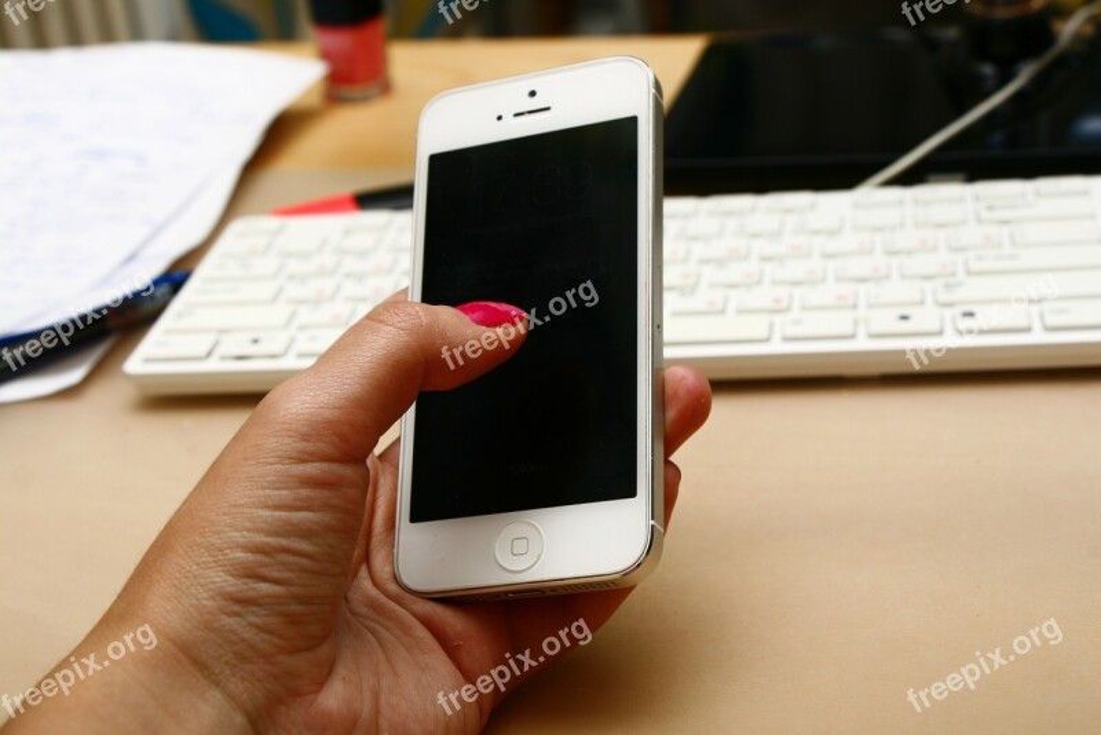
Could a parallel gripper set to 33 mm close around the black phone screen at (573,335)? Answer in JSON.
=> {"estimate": false}
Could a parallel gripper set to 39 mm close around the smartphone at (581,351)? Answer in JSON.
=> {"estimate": false}
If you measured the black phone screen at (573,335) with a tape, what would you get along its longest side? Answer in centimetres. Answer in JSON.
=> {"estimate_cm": 9.1}
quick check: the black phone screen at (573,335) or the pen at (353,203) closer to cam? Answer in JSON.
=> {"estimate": "black phone screen"}
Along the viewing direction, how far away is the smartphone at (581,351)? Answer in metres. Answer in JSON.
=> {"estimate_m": 0.371}
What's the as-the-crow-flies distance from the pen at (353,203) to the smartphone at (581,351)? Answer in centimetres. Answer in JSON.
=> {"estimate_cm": 17.1}
